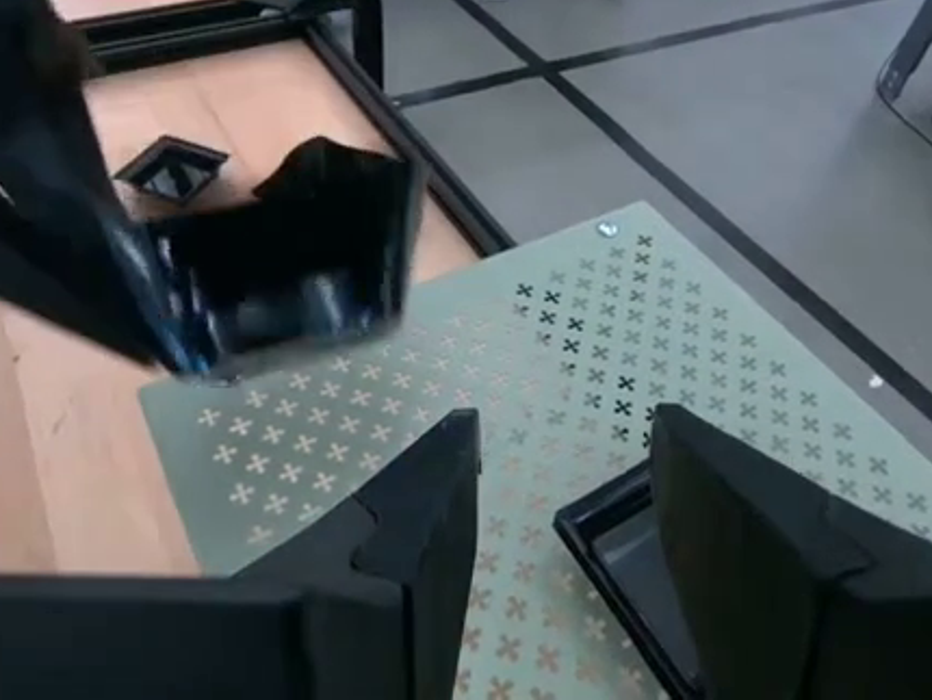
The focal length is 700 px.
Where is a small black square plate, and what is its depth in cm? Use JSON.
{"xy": [176, 165], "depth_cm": 53.6}
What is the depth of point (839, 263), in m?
1.83
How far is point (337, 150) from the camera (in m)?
0.53
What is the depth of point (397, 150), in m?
0.58
